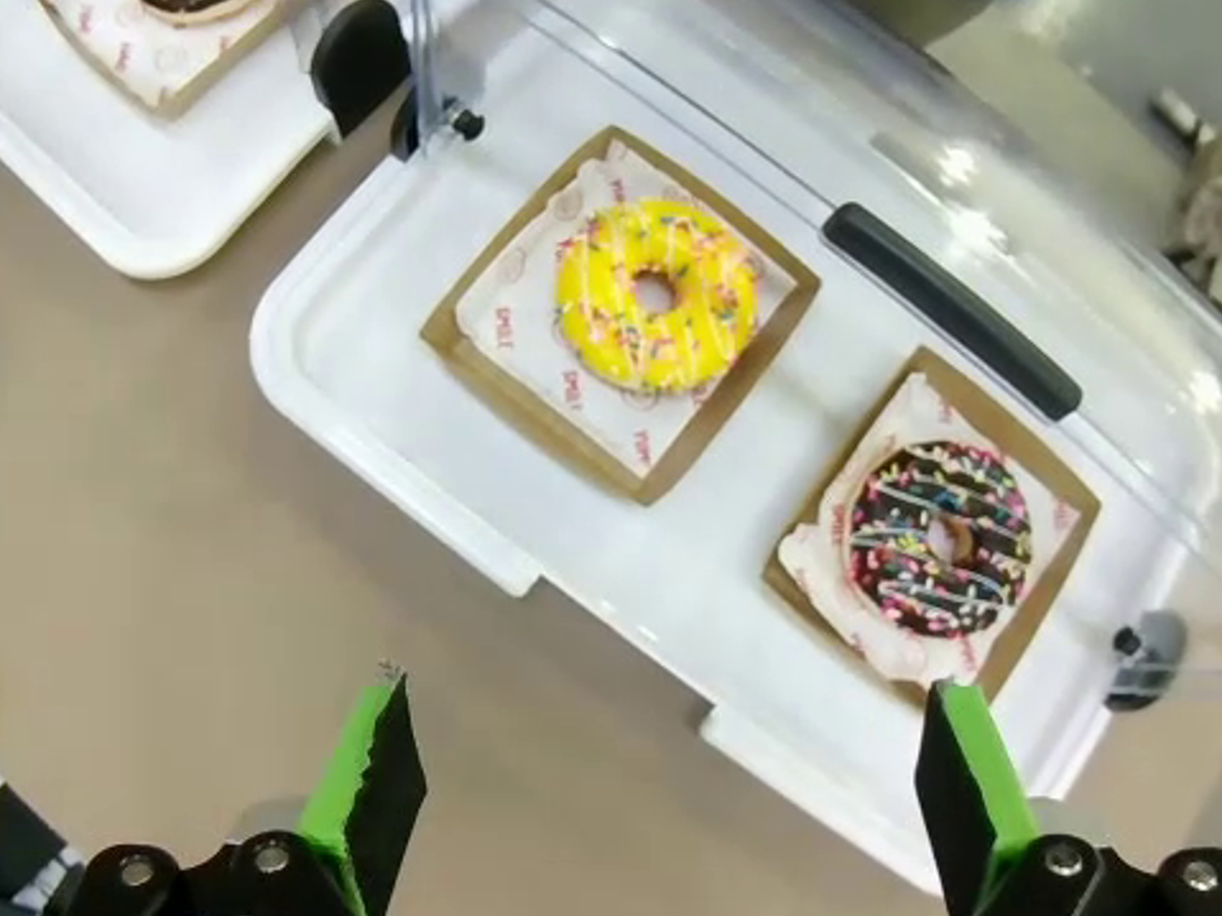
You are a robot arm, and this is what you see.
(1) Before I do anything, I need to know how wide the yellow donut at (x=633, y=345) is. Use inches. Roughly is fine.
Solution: about 4in
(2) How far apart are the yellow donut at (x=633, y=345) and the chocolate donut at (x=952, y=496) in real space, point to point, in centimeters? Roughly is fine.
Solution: about 16cm
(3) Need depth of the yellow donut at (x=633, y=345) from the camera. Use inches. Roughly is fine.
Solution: about 16in
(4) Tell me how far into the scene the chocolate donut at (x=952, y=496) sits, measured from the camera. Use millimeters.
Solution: about 415mm
